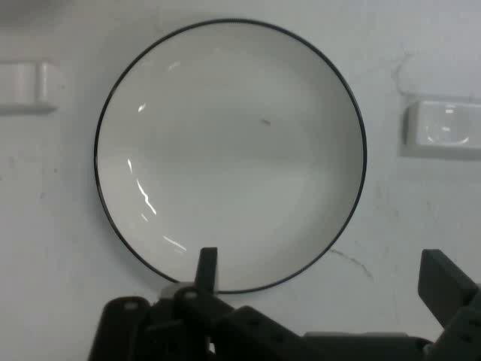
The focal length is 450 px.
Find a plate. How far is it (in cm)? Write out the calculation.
Location: (231, 137)
Edges: (98, 123), (361, 185)
Size in the image = √((361 - 98)² + (185 - 123)²) = 270 px
Physical size ≈ 19.0 cm
Depth = focal length · physical size / size in the image = 450 · 19.0 / 270 = 31.7 cm
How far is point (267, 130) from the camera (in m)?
0.328
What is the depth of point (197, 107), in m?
0.330
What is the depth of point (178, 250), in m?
0.327
